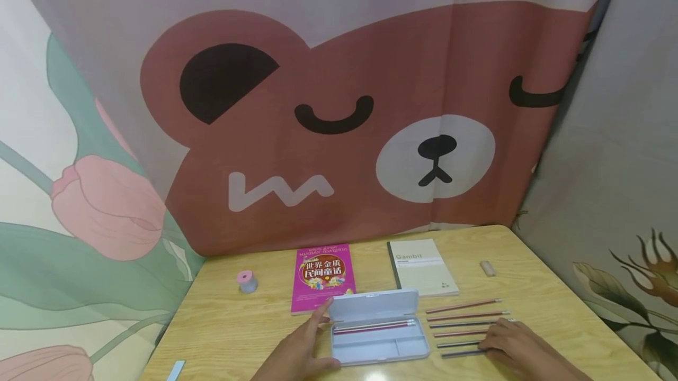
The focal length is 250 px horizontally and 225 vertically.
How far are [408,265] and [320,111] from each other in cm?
51.8

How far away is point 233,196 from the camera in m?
0.680

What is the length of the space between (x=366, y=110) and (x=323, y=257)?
1.567 ft

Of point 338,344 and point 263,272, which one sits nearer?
point 338,344

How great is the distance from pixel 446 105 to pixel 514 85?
15.8 cm

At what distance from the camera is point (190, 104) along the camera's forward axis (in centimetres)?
54.2

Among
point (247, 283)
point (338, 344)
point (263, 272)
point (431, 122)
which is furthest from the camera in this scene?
point (263, 272)

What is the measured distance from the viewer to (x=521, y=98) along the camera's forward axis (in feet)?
1.971

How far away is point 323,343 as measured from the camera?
554 millimetres

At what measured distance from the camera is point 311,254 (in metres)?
0.778

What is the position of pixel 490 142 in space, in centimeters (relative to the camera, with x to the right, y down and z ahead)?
(40.4, -14.1, 65.7)

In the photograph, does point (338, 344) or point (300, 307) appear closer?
point (338, 344)

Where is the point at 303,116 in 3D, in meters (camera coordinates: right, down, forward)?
(-0.076, -0.190, 0.579)

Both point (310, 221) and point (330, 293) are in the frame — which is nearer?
point (330, 293)

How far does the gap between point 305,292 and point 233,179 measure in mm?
380

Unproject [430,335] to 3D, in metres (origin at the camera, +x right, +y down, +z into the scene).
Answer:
(0.201, 0.345, 0.536)

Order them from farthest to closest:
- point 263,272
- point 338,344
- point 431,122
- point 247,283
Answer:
1. point 263,272
2. point 247,283
3. point 431,122
4. point 338,344

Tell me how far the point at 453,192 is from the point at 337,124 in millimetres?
414

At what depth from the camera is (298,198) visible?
27.88 inches

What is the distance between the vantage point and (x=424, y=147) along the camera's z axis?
66.4 centimetres

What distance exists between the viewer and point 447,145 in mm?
663

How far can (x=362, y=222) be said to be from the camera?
79.9 cm

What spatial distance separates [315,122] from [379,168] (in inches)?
8.74
